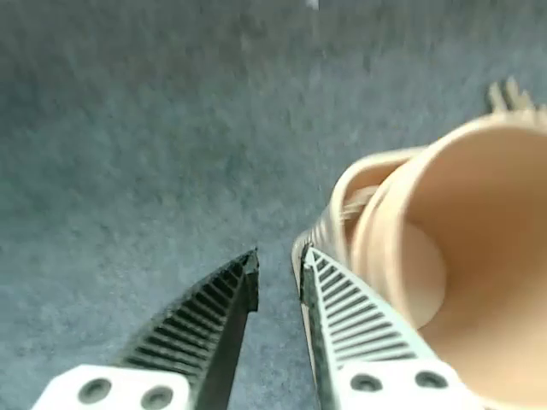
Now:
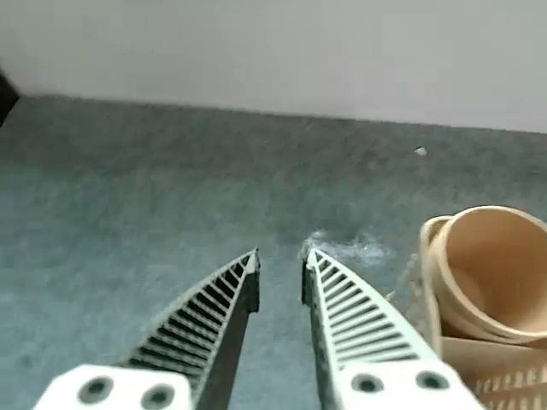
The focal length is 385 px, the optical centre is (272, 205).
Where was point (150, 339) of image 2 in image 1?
on the gripper
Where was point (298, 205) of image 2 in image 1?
[153, 137]
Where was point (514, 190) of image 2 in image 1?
[444, 30]
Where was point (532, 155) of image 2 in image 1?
out of view
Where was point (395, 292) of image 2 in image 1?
[306, 227]
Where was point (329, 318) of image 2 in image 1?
on the gripper
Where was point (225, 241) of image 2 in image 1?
[63, 221]
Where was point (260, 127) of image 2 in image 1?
[69, 26]
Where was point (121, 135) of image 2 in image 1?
out of view
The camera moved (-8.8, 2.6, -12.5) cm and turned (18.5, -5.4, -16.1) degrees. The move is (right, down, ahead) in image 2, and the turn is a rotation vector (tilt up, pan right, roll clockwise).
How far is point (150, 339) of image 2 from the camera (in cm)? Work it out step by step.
In image 1: it moves with the camera, so can't triangulate
Estimated depth ≈ 9.1 cm
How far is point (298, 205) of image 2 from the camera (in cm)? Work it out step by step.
In image 1: (153, 137)
Lens distortion: small
With the camera's turn undone = (153, 137) rotated by (-18.5, 5.4, 16.1) degrees = (198, 237)
Parallax in x = 198 - 298 = -100 px
Pixels from centre = 198 - 272 = -74 px
Depth = (focal length × move right - pixels from centre × move ahead) / parallax = (385 × (-8.8) - (-74) × (-12.5)) / (-100) = (-3388 - 925) / (-100) = -4313 / (-100) = 43.1 cm
